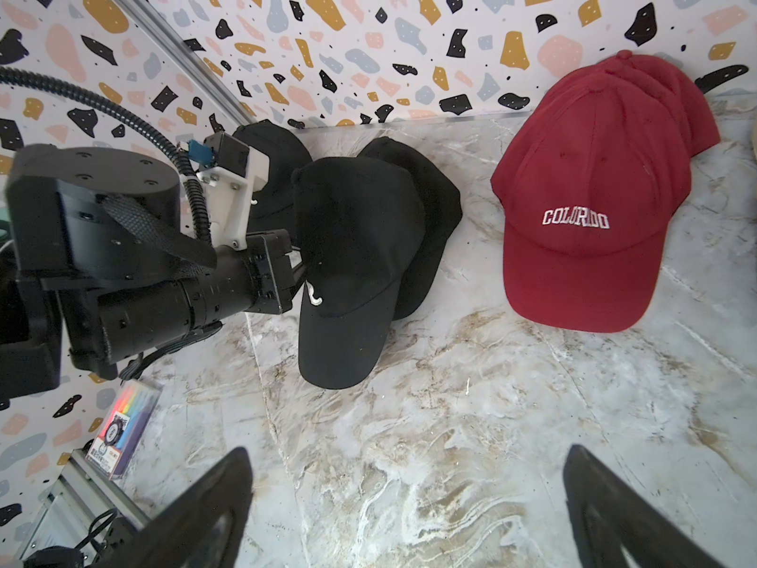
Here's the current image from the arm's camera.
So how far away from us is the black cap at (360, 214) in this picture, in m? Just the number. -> 0.346
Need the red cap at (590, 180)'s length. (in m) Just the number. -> 0.312
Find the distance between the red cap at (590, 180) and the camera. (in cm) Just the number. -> 31.8
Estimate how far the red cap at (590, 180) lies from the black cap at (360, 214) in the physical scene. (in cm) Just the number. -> 23.9
